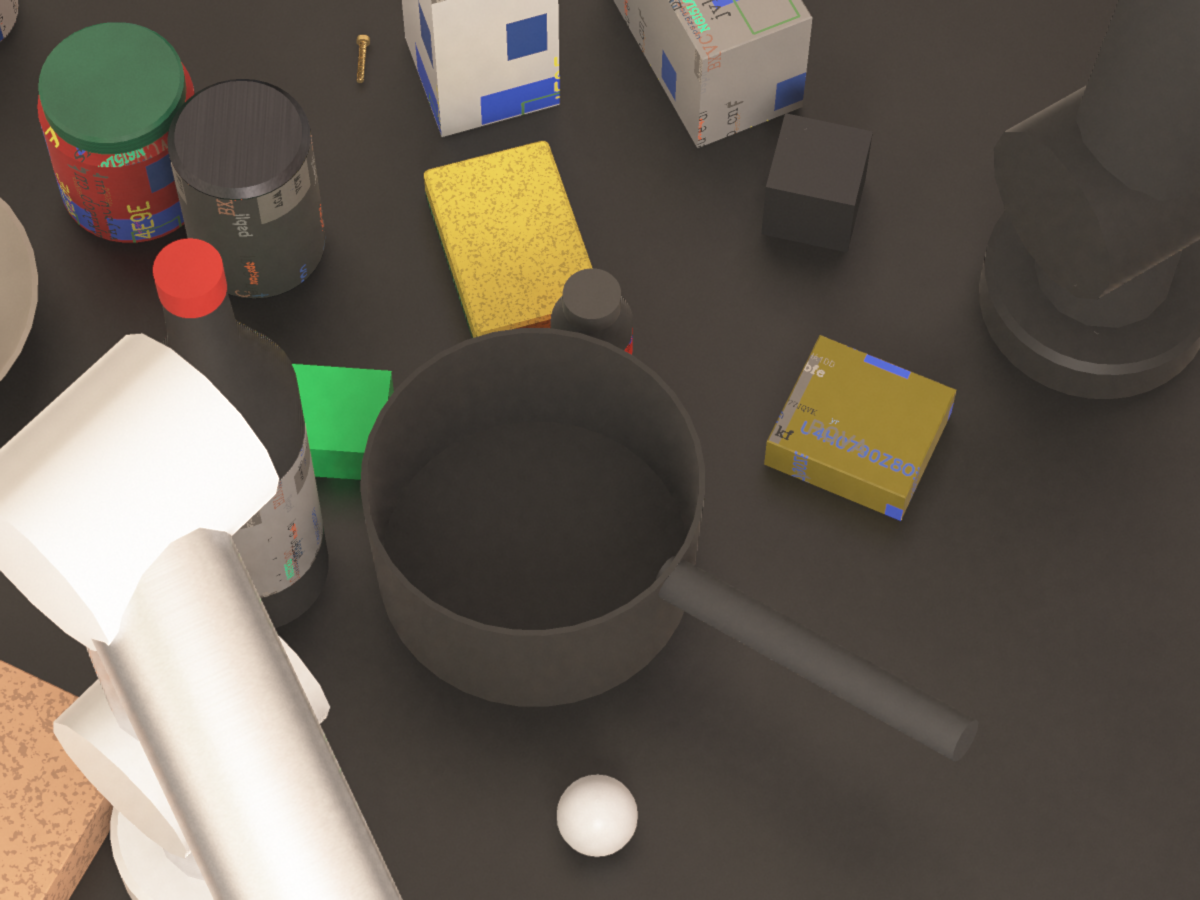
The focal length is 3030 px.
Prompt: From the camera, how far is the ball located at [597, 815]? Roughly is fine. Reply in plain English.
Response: Close to 1.5 m.

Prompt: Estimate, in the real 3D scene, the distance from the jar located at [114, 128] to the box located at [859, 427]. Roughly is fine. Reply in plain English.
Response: I'd say 0.4 m.

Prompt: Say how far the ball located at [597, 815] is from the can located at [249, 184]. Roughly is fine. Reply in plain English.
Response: I get 0.4 m.

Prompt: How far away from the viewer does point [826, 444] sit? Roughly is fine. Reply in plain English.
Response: Looks like 1.6 m.

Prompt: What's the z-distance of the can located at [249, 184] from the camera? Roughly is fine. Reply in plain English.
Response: Around 1.6 m.

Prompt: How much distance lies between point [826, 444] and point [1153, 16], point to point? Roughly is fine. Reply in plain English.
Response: I'd say 0.3 m.

